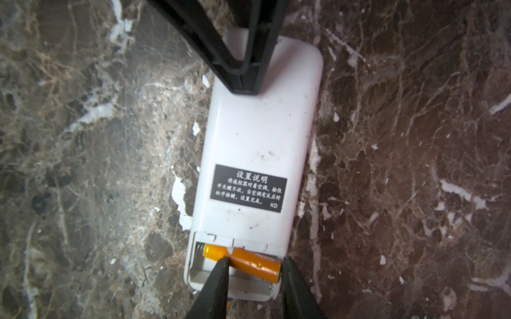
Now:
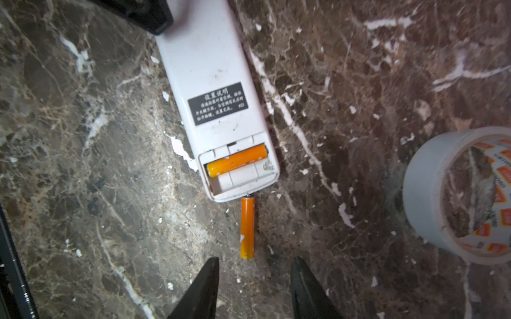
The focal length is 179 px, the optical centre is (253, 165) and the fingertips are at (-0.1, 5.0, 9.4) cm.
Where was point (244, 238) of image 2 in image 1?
out of view
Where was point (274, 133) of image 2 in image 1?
[291, 239]
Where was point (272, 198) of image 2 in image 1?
[251, 306]
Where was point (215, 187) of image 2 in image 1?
[196, 266]
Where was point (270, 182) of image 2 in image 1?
[259, 299]
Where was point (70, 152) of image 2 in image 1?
[47, 124]
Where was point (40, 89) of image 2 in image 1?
[51, 30]
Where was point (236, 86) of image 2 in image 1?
[279, 181]
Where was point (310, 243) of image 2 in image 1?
out of view
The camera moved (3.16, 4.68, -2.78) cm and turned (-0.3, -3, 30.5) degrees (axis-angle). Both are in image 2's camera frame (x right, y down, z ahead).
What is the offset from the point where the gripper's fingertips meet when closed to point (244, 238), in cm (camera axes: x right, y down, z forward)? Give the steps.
Same point in image 1: out of view, so can't triangulate
Estimated depth: about 13.1 cm
Right of the camera: about -0.6 cm
Down from the camera: about 4.9 cm
Offset = (right, down, depth) - fingertips = (-0.6, 4.9, 13.1) - (-0.1, 5.0, 9.4) = (-0.5, -0.1, 3.7) cm
Would the fingertips close on that exact spot? no
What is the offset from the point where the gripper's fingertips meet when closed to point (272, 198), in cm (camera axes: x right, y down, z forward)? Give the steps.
Same point in image 1: (251, 306)
Lens distortion: small
With the camera's turn undone = (251, 306) rotated by (0.3, 3, -30.5) degrees = (332, 285)
Shift in y = 285 - 198 = 87 px
Pixels from centre = 285 - 165 = 120 px
Depth = (focal length * move down - pixels from centre * move ahead) / shift = (179 * 4.68 - 120 * (-2.78)) / 87 = (837.72 - (-333.6)) / 87 = 1171.32 / 87 = 13.5 cm
Right of the camera: about 1.4 cm
Down from the camera: about 2.3 cm
Offset = (right, down, depth) - fingertips = (1.4, 2.3, 13.5) - (-0.1, 5.0, 9.4) = (1.5, -2.7, 4.1) cm
Would the fingertips close on that exact spot? no
